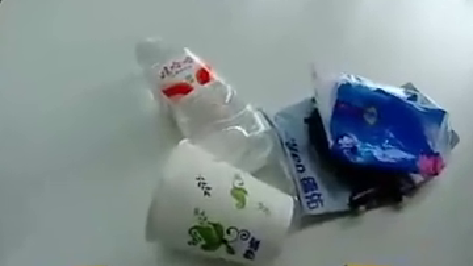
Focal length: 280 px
Prompt: Drawing a vertical divider line midway between the paper cup at [210, 210] and the blue plastic packet at [380, 125], which side of it is the paper cup at [210, 210] on, right or left?
Response: left

Prompt: If the paper cup at [210, 210] were turned to face the blue plastic packet at [380, 125], would it be facing to the right or left in the photo?
Response: right

